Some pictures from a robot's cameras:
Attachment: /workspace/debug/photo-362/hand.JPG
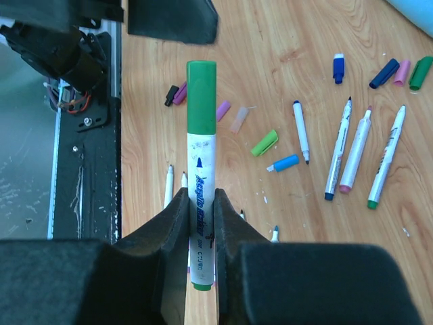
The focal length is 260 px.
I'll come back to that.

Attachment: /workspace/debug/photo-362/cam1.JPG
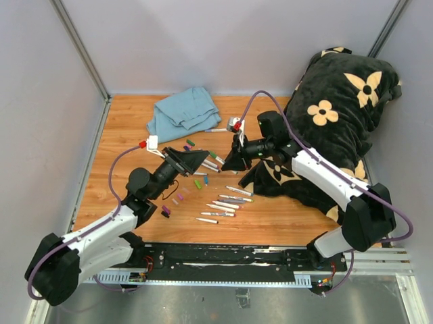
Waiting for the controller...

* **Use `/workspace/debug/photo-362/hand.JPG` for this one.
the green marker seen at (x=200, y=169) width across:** 1.2 centimetres
